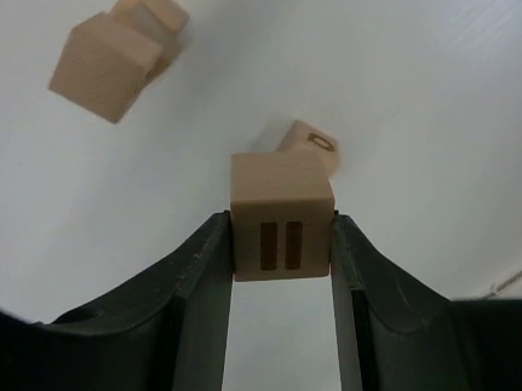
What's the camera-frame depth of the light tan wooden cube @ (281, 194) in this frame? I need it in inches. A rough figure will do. Around 5 in.
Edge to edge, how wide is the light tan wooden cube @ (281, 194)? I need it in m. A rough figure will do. Around 0.03 m.
